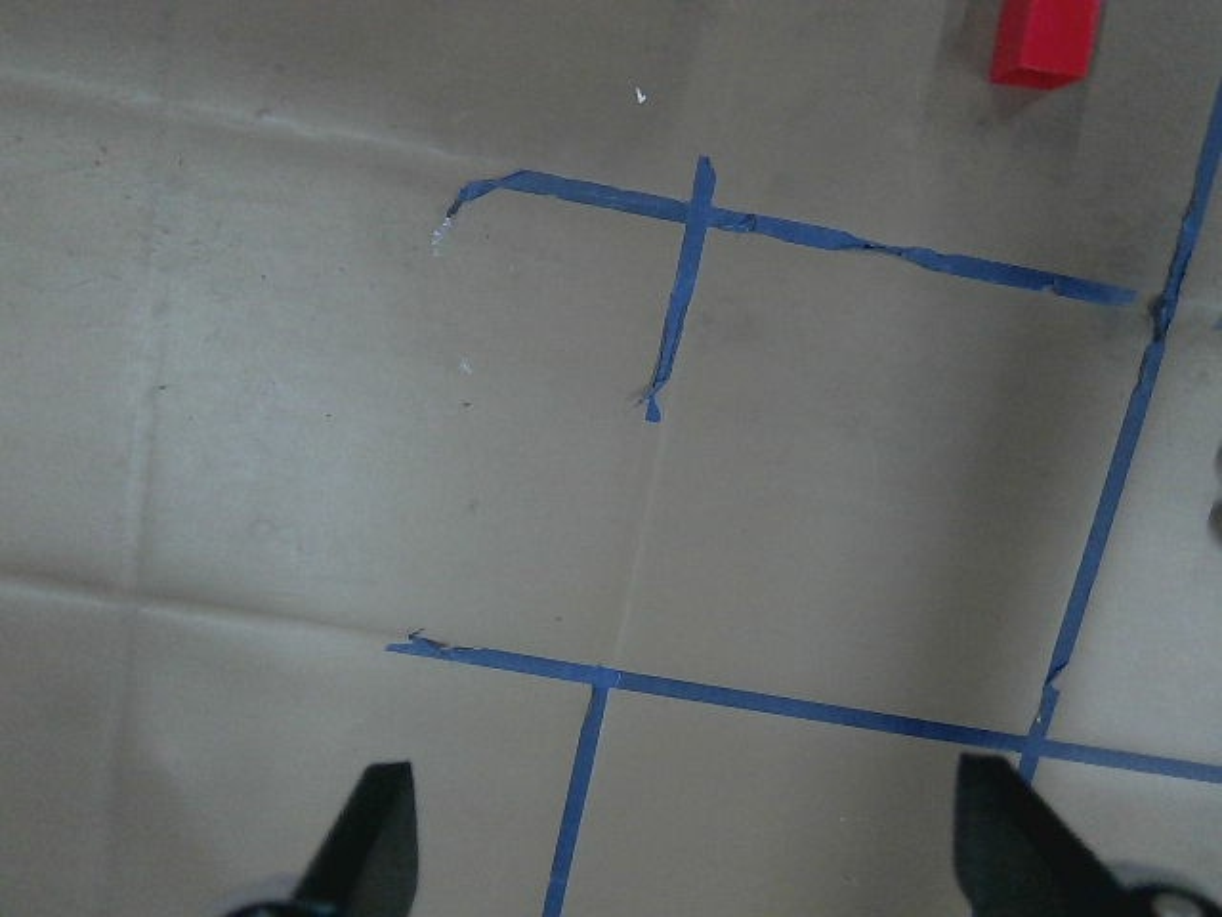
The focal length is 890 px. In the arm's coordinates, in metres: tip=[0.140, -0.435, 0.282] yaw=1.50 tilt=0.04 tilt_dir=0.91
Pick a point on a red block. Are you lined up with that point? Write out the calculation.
Red block: pixel (1045, 37)
Going straight down, the gripper lands at: (621, 497)
Gap right in the picture ≈ 0.186 m
Gap up in the picture ≈ 0.205 m
Picture right, in the arm's axes = (cos(yaw), sin(yaw)) = (cos(1.50), sin(1.50)) = (0.071, 0.997)
Picture up, in the arm's axes = (-sin(yaw), cos(yaw)) = (-0.997, 0.071)
Move = gap right × picture right + gap up × picture up = 0.186 × (0.071, 0.997) + 0.205 × (-0.997, 0.071) = (-0.191, 0.200) m
New position = tip + move = (0.140, -0.435) + (-0.191, 0.200) = (-0.051, -0.235) m
Length of the move = √((-0.191)² + 0.200²) = 0.277 m
Lined up (within 0.02 m)? 0.277 ≥ 0.02, so no
